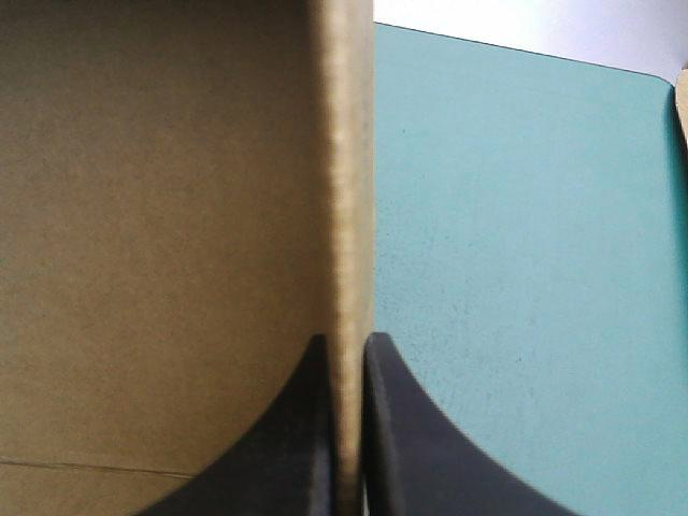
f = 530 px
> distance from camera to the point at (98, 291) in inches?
about 6.8 inches
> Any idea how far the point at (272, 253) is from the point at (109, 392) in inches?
about 3.0 inches
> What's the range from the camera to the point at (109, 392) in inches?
about 7.1 inches
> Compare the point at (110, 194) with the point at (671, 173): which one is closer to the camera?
the point at (110, 194)
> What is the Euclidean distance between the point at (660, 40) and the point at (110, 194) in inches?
about 27.0 inches
